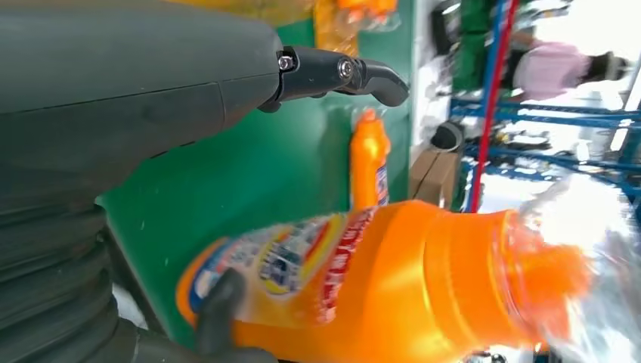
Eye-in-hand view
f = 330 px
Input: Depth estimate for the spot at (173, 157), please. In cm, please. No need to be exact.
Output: 28 cm
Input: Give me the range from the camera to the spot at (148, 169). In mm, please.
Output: 259 mm
